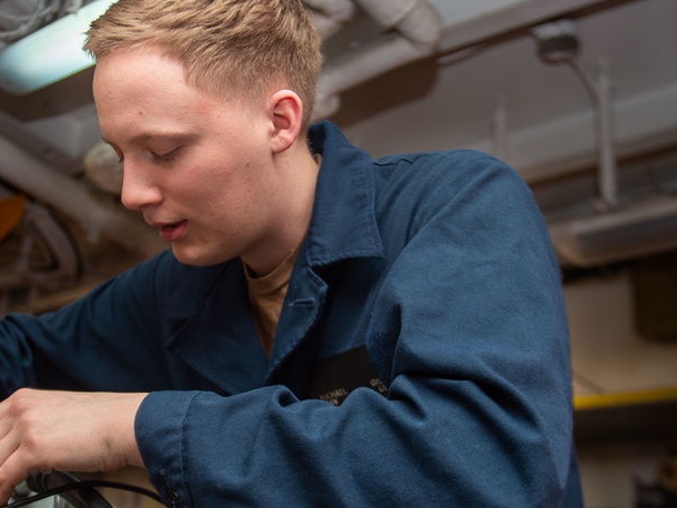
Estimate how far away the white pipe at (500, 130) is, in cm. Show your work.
Edge pixels: (500, 92), (499, 159)
True size ≈ 28.8 cm
Size in the image = √((500 - 499)² + (159 - 92)²) = 67 px
Focal length ≈ 830 px
Distance = focal length · true size / size in the image = 830 · 28.8 / 67 = 356.8 cm
